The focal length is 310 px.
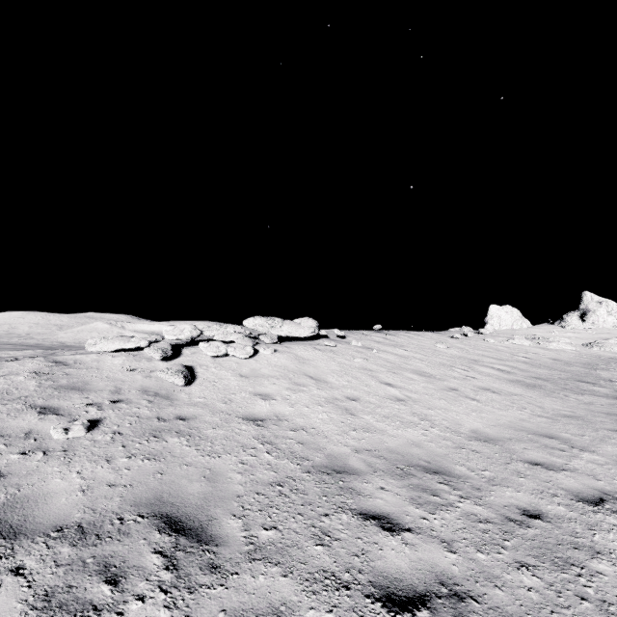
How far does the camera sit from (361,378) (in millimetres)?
9703

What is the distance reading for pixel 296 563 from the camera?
121 inches

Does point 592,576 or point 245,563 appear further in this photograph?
point 592,576

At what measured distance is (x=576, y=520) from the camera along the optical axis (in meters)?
4.34

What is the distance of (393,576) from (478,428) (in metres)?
5.64

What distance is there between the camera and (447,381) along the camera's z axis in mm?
10766

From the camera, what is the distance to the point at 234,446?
5234 millimetres

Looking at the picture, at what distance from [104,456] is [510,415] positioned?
31.4 ft

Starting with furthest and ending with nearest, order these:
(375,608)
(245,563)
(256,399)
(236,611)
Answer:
1. (256,399)
2. (245,563)
3. (375,608)
4. (236,611)

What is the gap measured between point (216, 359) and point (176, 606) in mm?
7336

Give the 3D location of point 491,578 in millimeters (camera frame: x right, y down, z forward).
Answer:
(1898, 2809, 3205)

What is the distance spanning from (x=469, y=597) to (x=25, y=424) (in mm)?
6436

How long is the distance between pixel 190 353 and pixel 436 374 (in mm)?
8632

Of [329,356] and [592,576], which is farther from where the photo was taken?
[329,356]

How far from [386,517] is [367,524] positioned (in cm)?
34

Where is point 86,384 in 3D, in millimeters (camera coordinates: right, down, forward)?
(-5011, 1707, 6957)

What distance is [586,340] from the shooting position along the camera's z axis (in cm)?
1947

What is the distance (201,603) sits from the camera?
2.55 meters

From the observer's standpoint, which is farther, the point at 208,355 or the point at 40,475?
the point at 208,355

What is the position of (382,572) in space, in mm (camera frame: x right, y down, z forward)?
(741, 2651, 3102)

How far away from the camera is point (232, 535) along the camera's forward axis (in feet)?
10.9

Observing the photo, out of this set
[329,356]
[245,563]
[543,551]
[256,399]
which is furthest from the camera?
[329,356]

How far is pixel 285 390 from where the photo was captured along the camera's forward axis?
26.1 feet
